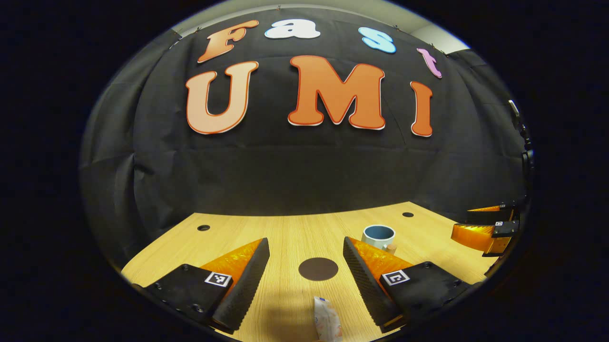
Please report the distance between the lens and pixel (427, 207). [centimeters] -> 57.2
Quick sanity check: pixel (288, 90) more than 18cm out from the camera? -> Yes
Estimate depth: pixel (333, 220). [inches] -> 19.3
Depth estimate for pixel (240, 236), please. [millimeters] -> 355
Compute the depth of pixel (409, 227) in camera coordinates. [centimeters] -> 36.5
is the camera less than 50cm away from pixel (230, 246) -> Yes
